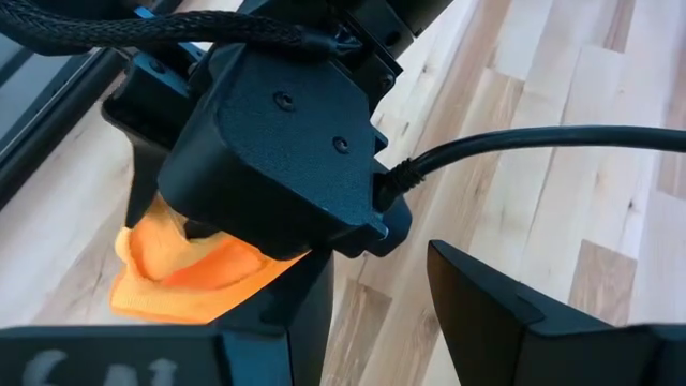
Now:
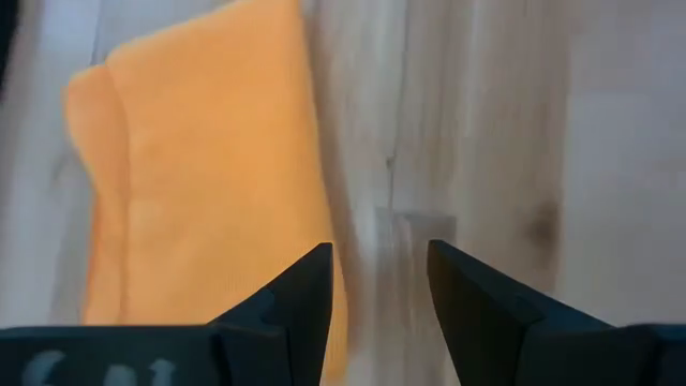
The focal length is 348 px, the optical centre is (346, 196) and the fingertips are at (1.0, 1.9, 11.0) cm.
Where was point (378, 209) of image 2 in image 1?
[350, 281]
